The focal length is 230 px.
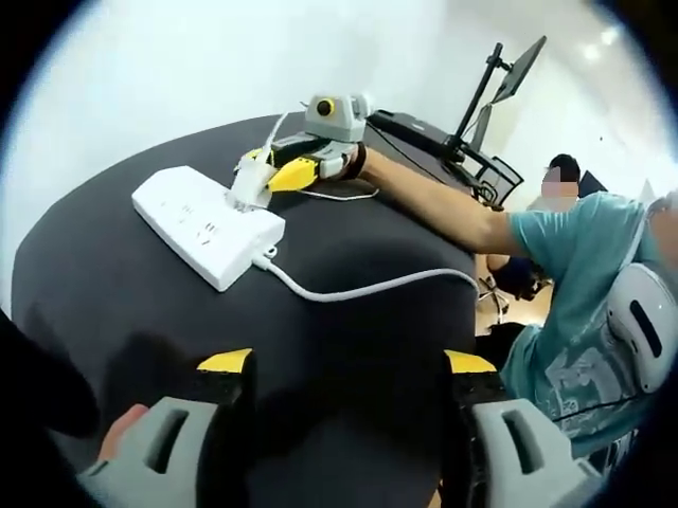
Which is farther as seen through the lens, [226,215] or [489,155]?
[489,155]

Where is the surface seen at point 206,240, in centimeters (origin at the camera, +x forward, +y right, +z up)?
(17.8, -12.6, 1.4)

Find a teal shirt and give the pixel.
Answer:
(577, 286)

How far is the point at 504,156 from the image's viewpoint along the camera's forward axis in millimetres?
1808

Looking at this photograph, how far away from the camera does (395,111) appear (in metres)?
1.655

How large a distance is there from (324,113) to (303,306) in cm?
23.7

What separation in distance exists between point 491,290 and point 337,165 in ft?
5.249

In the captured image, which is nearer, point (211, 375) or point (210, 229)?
point (211, 375)

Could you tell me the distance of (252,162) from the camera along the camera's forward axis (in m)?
0.192

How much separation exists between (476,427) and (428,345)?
16.4cm

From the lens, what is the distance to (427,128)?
1578 millimetres

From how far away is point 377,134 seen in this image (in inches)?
29.71

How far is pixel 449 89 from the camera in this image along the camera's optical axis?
1.696 meters

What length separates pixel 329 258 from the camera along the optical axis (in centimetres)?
25.1

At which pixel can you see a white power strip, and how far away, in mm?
(208, 221), 191 mm

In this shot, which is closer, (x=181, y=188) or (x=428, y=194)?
(x=181, y=188)

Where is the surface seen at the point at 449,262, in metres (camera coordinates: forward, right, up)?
(0.316, 0.162, -0.011)

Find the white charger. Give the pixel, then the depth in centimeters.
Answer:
(249, 186), 20.1 centimeters

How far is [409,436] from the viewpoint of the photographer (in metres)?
0.136
